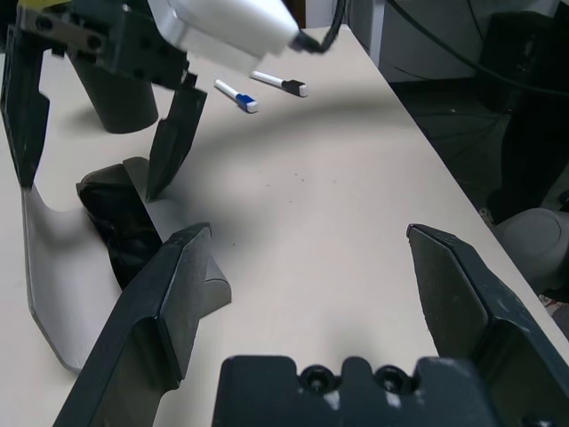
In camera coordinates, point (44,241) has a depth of 21 cm.
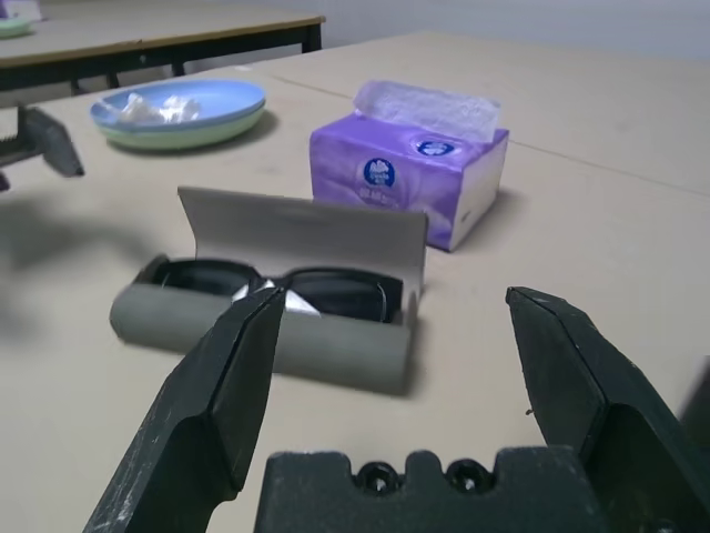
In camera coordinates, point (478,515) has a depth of 5 cm.
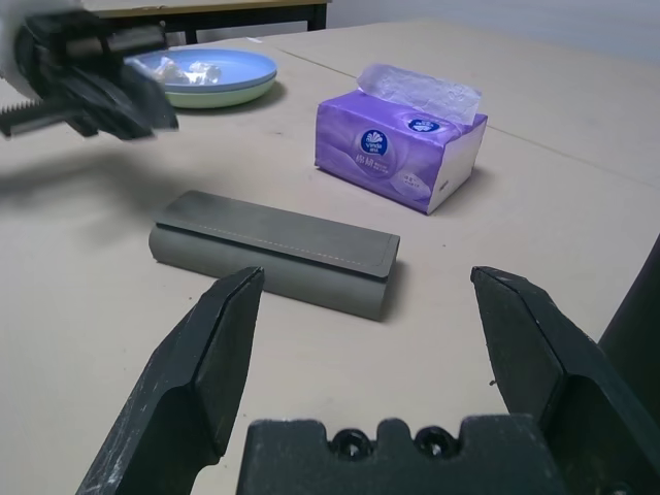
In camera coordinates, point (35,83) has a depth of 25 cm.
